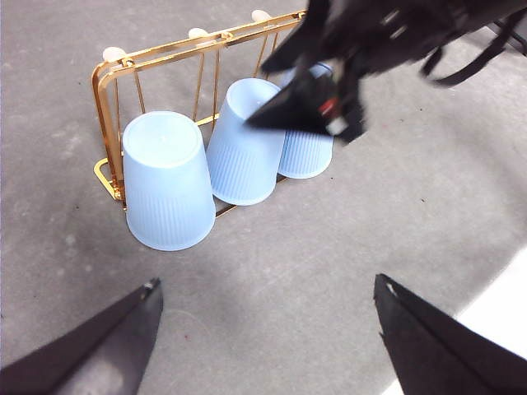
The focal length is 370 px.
How long is a straight line from the fingertips to the blue cup seen at column 170, row 210? Reply in plain English.
Answer:
Looks like 20.3 centimetres.
